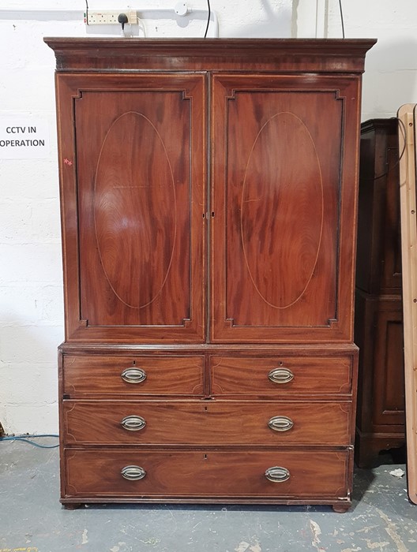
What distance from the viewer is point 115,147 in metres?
1.96

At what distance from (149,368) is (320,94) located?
1.31m

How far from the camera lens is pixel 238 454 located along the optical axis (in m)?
2.08

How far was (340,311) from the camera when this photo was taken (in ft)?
6.67

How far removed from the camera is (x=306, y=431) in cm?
207

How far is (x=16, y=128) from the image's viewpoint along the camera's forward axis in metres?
2.51

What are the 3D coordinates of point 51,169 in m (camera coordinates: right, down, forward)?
(-0.81, -0.56, 2.54)

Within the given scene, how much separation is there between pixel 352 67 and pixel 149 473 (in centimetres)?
187

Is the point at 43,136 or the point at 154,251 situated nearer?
the point at 154,251

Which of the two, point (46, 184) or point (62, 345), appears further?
point (46, 184)

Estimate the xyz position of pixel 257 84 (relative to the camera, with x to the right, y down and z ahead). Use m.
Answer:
(0.19, -0.75, 1.91)

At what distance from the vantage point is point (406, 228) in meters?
2.16

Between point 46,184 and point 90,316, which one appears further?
point 46,184

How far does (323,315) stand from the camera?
80.5 inches

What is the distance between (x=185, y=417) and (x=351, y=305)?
84 cm

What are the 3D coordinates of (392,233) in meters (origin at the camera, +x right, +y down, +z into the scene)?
(0.88, -0.20, 2.33)

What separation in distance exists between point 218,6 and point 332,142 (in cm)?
105

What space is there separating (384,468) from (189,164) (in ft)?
5.79

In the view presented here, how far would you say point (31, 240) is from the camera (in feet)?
8.51

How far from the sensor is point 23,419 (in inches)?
107

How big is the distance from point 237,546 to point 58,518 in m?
0.76
